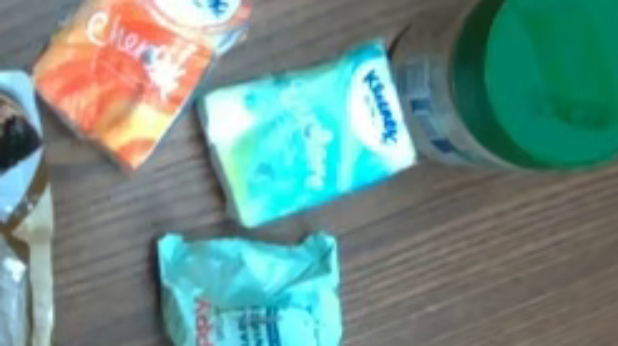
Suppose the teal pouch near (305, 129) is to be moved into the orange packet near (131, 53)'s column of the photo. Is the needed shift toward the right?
No.
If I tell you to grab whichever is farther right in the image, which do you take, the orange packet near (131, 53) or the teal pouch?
The teal pouch.
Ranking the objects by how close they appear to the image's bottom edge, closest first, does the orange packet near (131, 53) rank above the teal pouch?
No.
